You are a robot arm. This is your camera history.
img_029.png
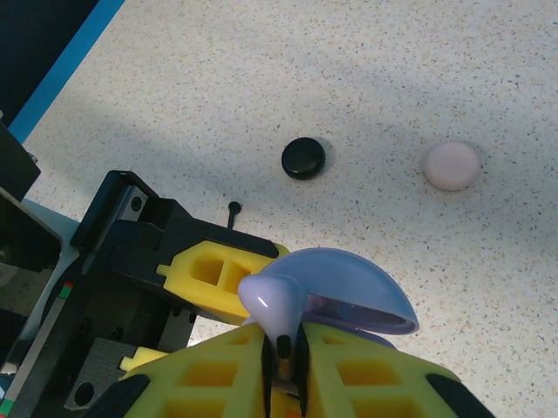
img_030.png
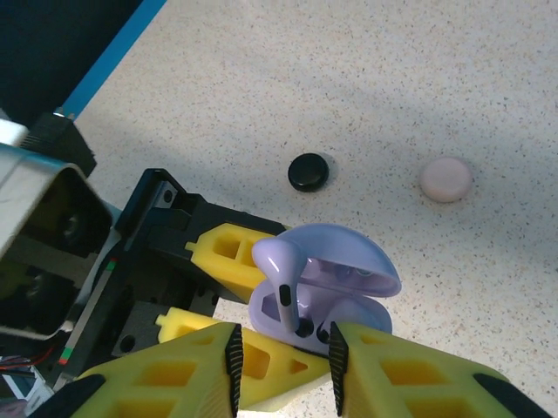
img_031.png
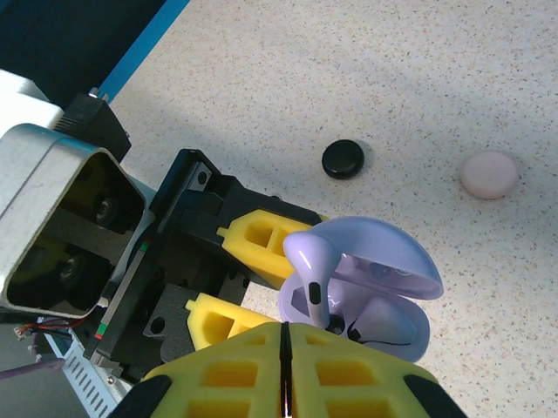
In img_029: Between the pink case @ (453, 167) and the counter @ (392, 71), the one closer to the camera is the pink case.
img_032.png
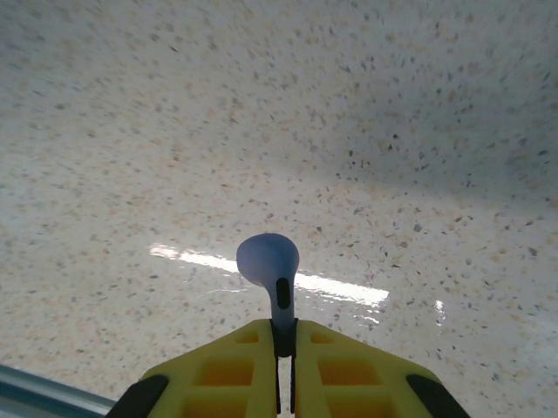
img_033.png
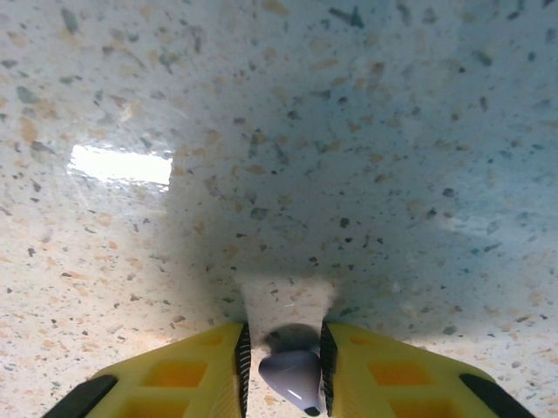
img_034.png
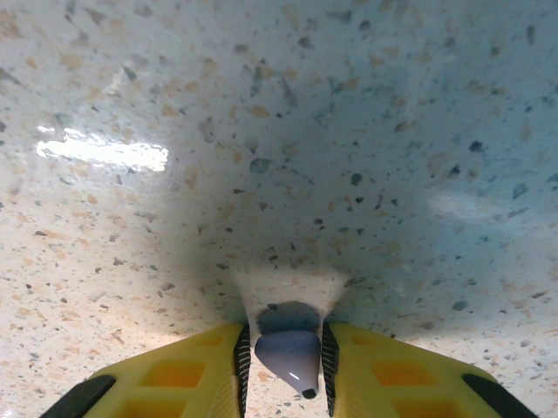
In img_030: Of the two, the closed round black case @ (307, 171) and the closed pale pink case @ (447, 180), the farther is the closed round black case.
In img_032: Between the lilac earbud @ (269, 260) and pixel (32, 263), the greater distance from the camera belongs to pixel (32, 263).
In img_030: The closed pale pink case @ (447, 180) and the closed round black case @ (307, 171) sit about 15.0 centimetres from each other.
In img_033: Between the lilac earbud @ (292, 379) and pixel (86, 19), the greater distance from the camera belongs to the lilac earbud @ (292, 379).
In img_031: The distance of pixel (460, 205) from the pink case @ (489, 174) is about 4.0 centimetres.
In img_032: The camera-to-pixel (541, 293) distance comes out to 15.5 centimetres.
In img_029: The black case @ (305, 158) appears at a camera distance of 36.9 centimetres.
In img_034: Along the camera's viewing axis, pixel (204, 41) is 4.9 centimetres out.
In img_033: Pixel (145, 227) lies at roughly 7.3 centimetres from the camera.
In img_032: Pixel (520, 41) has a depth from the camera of 13.6 centimetres.
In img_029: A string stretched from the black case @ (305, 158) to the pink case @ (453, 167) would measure 14.6 centimetres.
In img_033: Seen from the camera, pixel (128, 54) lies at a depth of 5.4 centimetres.
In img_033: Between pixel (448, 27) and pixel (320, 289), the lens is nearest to pixel (448, 27).
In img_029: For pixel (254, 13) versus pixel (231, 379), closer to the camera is pixel (231, 379).
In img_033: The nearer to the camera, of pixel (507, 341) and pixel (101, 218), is pixel (101, 218).
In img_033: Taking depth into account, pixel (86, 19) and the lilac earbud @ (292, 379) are 8.6 centimetres apart.
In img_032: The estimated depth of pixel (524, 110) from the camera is 14.1 centimetres.
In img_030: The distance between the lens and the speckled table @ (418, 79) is 41.8 centimetres.
